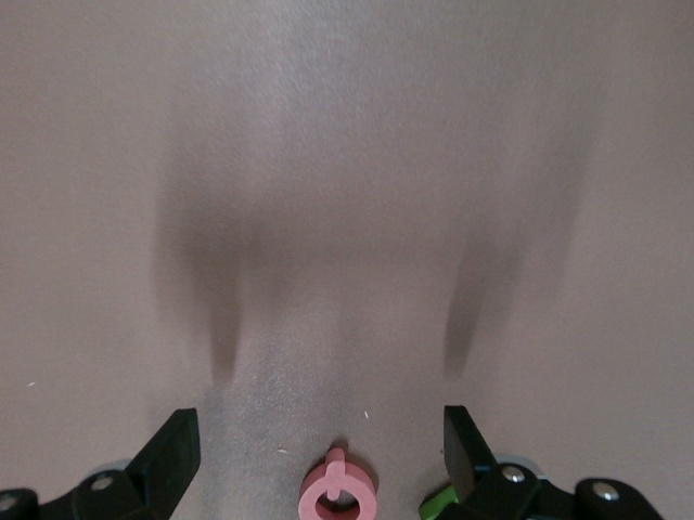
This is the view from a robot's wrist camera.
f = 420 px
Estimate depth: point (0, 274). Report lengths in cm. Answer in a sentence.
The camera sees point (0, 274) at a depth of 15.8 centimeters.
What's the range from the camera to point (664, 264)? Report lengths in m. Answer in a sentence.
The distance between the lens and point (664, 264) is 0.164 meters.
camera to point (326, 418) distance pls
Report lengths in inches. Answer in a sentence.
The camera is separated from point (326, 418) by 6.8 inches.
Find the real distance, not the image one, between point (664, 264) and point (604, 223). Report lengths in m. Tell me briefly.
Straight-line distance, point (664, 264) to point (604, 223): 0.031 meters.
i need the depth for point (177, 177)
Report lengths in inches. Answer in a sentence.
In this image, the depth of point (177, 177) is roughly 6.0 inches.
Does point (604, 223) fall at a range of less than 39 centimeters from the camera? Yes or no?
yes
